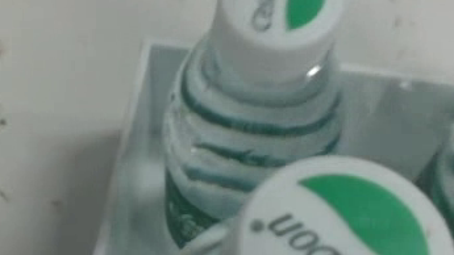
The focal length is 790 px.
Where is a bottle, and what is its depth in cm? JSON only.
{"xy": [253, 109], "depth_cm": 22.9}
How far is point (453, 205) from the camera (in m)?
0.276
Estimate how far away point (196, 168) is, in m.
0.262
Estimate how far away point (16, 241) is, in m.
0.381
